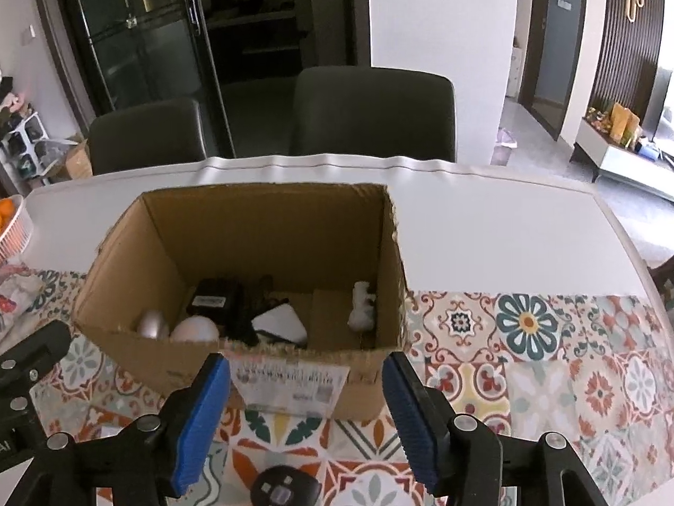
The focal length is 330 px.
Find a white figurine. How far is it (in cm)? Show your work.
Pixel: (362, 308)
Endpoints: (359, 333), (367, 282)
Size in the image = √((367 - 359)² + (333 - 282)²) = 52 px
Real size ≈ 5.4 cm
Depth = focal length × real size / size in the image = 330 × 5.4 / 52 = 34.3 cm
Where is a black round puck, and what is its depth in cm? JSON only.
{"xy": [282, 489], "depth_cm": 22.4}
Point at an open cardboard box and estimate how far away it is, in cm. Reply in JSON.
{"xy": [127, 293], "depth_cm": 26.9}
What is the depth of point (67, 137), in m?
1.452
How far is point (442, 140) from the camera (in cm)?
63.9
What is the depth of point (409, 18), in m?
0.909
